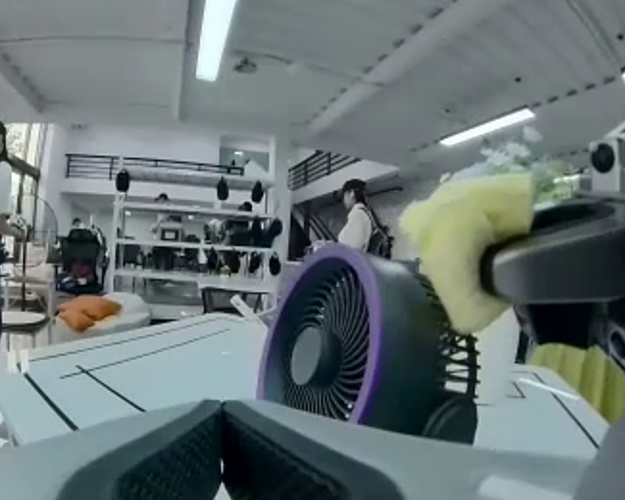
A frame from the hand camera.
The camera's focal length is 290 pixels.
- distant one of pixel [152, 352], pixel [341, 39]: pixel [341, 39]
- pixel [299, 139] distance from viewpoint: 4.24 m
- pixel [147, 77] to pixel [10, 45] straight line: 1.50 m
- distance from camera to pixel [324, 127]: 4.06 m
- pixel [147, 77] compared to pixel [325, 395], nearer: pixel [325, 395]
